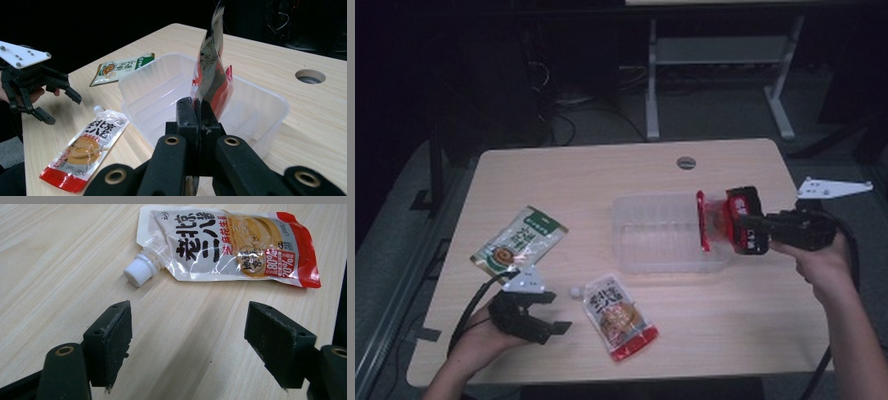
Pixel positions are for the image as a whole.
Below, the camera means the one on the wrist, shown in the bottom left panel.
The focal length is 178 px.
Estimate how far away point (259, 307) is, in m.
0.077
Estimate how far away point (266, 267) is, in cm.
14.9
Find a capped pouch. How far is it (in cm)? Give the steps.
Pixel: (229, 246)
Opposite edges: (141, 246), (314, 247)
Apparent size = √((314 − 141)² + (247 − 246)²) = 173 px
Physical size ≈ 15.6 cm
Depth = focal length × physical size / apparent size = 178 × 15.6 / 173 = 16.1 cm
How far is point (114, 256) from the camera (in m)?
0.151
